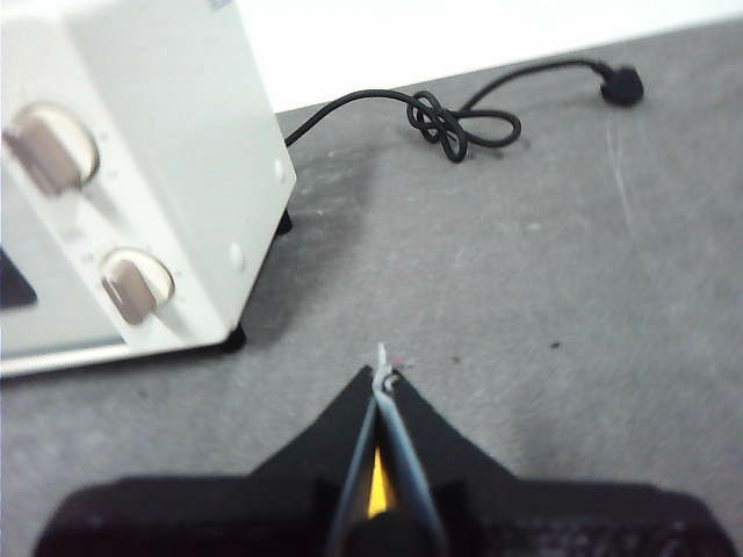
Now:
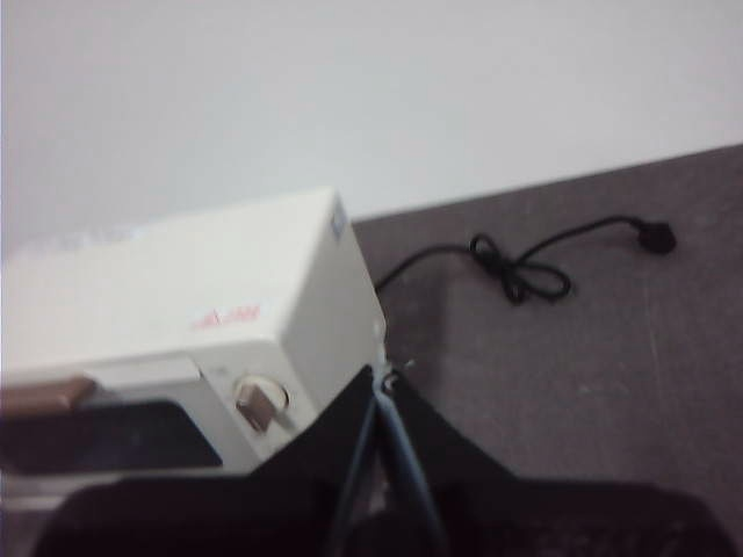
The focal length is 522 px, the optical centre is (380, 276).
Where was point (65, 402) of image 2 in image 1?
out of view
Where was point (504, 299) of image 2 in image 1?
[443, 159]
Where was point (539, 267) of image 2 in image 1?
[484, 114]
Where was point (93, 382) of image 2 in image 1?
out of view
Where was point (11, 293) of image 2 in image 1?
out of view
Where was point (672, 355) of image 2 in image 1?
[643, 187]
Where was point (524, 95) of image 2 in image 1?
out of view
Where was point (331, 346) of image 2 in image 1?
[185, 114]
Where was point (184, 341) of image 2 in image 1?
out of view
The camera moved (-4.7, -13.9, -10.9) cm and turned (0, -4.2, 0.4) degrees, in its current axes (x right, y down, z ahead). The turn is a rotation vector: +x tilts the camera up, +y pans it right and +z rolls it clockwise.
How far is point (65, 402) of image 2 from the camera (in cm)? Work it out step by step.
Match in image 1: out of view, so can't triangulate
Depth by eye ≈ 34.0 cm
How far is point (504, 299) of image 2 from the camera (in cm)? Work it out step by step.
Match in image 1: (443, 159)
Lens distortion: small
Corrected for the turn = (443, 159) rotated by (0, 4.2, -0.4) degrees = (481, 157)
Disparity in y = 157 - 299 = -142 px
Pixels from centre = 157 - 276 = -119 px
Depth = (focal length · move down - pixels from centre · move ahead) / disparity = (522 · (-13.9) - (-119) · (-10.9)) / (-142) = (-7255.8 - 1297.1) / (-142) = -8552.9 / (-142) = 60.2 cm
